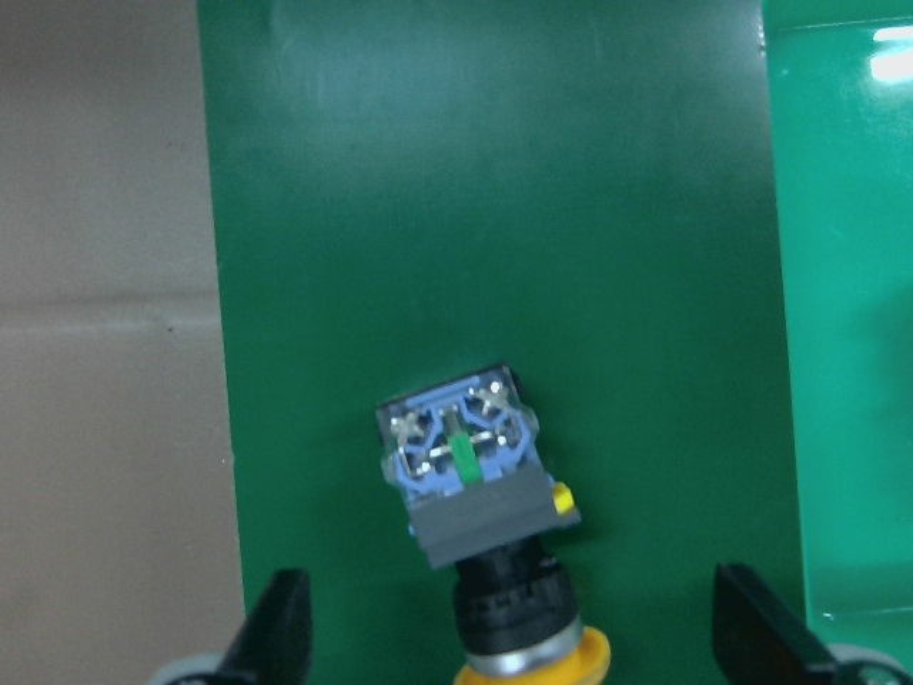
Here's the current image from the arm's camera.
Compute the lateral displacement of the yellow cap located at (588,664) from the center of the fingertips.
1.7 cm to the right
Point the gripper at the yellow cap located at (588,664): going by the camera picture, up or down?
down
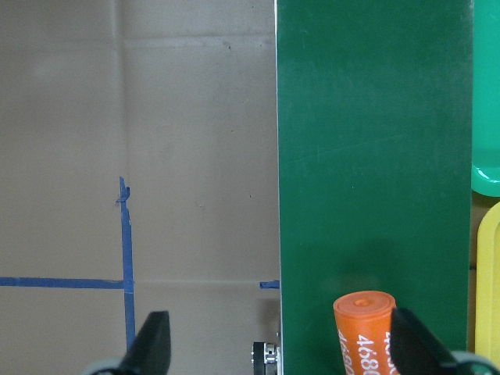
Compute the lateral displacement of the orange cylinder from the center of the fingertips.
6.0 cm to the right
